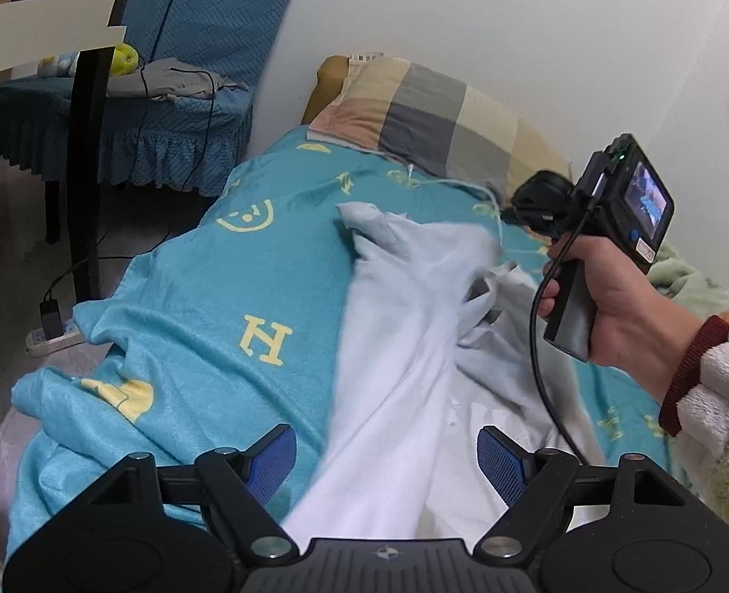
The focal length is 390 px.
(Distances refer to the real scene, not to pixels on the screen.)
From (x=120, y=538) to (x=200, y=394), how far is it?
0.211 m

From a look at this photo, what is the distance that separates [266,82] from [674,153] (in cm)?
139.6

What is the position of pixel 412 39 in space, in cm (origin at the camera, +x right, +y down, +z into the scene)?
(13.1, -78.3, 100.7)

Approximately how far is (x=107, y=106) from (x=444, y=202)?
0.773m

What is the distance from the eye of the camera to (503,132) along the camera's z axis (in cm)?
95.8

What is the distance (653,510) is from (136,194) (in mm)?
1298

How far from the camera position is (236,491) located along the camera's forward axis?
76mm

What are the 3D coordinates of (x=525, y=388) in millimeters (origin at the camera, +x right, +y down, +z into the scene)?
(147, 82, 333)

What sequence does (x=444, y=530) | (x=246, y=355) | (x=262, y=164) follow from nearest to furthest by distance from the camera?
1. (x=444, y=530)
2. (x=246, y=355)
3. (x=262, y=164)

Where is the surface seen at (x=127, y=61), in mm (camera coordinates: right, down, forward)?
(-599, -608, 729)

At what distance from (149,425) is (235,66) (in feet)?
3.800

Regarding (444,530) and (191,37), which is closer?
(444,530)

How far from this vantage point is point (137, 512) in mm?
60

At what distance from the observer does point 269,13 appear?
94.4 centimetres

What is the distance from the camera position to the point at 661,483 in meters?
0.066

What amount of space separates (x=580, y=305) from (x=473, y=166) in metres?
0.713

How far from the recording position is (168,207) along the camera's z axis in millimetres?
1097

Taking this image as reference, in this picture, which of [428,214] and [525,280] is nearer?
[525,280]

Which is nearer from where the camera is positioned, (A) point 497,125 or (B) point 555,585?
(B) point 555,585

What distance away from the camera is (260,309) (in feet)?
1.124

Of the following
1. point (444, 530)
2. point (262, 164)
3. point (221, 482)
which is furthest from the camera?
point (262, 164)

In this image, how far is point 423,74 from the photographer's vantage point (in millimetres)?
938

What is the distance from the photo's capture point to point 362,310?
0.348 m
